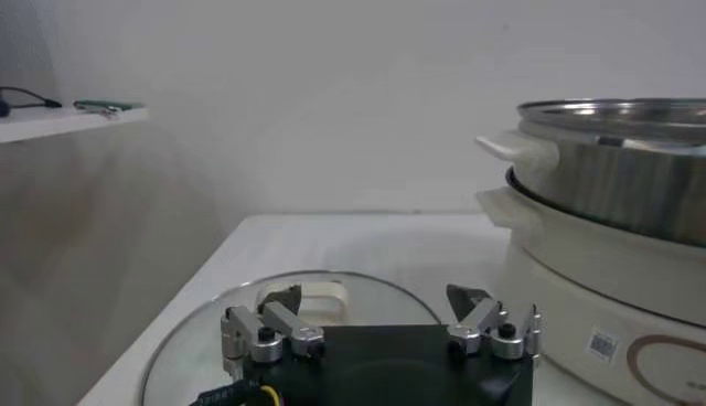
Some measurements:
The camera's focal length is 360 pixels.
- Estimate the real-world distance between the spot at <54, 156> and the spot at <362, 163>.
- 23.8 inches
- What distance separates the spot at <362, 163> from the camera?
- 26.4 inches
- How far away does the spot at <170, 130> sit from the point where this was shot?
- 26.4 inches
- Depth order question: does the spot at <49, 148> come after the spot at <589, 338> going away from the camera? True or false?
- true
- Estimate the distance between the camera and the spot at <520, 258>.
- 13.5 inches
